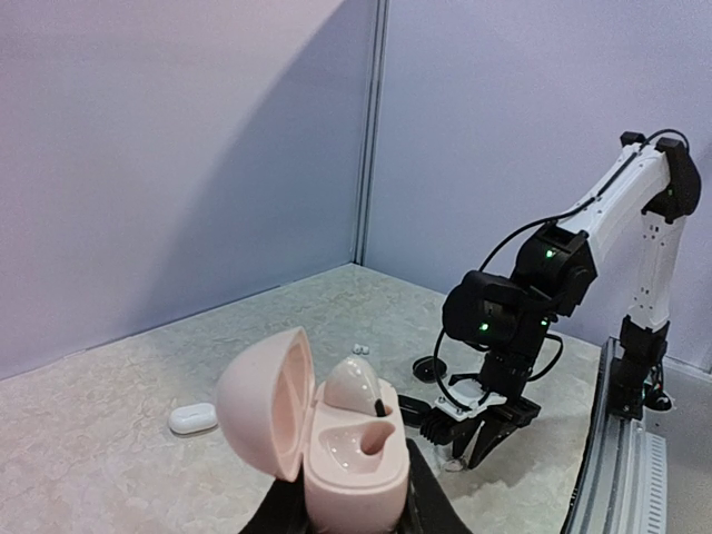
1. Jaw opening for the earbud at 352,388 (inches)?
Approximately 0.5 inches
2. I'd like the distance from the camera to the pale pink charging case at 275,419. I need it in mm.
Approximately 67 millimetres
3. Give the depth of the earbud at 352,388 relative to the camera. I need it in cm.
Approximately 8.3 centimetres
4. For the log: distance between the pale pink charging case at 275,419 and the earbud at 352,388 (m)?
Approximately 0.022 metres
